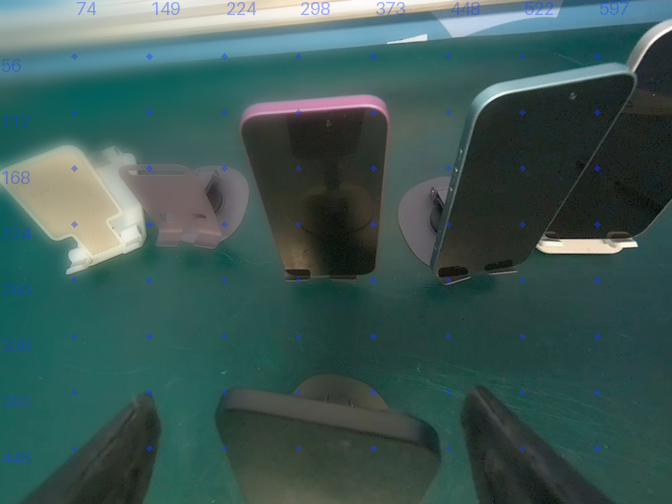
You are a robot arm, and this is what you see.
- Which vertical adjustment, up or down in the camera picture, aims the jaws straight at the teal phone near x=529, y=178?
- Up.
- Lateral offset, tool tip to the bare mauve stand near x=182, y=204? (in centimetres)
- 9.6 centimeters left.
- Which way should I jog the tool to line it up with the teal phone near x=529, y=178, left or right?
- Right.
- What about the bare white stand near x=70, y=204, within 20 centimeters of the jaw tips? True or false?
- False.
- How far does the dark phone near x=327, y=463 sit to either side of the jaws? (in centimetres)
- 0.9 centimeters right.
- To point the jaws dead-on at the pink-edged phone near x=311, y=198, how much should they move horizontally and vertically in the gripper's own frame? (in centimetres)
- 0.7 centimeters right and 1.2 centimeters up.
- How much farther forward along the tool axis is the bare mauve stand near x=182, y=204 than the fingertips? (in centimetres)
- 18.3 centimeters.
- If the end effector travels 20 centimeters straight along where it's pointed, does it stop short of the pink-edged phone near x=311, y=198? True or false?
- False.
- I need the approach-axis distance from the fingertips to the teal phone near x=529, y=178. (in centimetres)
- 10.9 centimeters.
